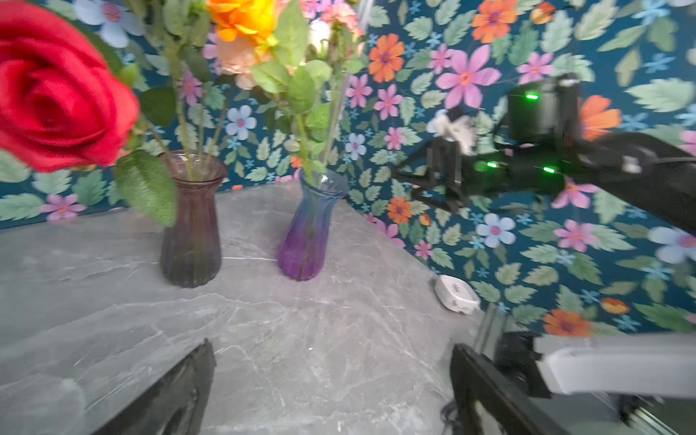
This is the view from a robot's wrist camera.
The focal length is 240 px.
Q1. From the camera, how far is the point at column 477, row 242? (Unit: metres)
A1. 0.722 metres

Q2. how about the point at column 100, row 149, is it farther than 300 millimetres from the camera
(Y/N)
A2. N

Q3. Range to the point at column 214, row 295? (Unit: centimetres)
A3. 45.4 centimetres

